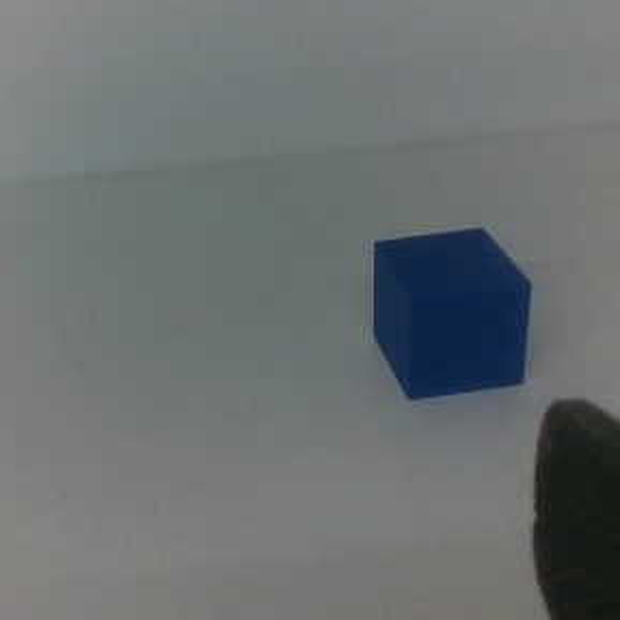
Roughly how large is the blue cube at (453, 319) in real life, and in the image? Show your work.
Actual size ≈ 6.6 cm
Edges: (442, 235), (463, 391)
Apparent size = √((463 - 442)² + (391 - 235)²) = 157 px
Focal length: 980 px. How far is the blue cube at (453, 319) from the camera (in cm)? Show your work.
Distance = focal length · actual size / apparent size = 980 · 6.6 / 157 = 41.2 cm
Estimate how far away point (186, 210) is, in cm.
58.3
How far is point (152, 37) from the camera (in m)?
0.60
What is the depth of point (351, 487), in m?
0.37
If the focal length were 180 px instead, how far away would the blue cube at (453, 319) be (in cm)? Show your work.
Distance = focal length · actual size / apparent size = 180 · 6.6 / 157 = 7.6 cm
